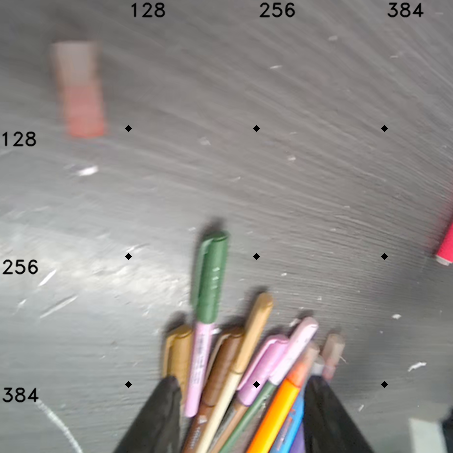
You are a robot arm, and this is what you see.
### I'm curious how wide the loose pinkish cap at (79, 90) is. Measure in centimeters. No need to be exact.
2 centimeters

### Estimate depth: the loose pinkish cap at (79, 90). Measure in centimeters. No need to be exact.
14 centimeters

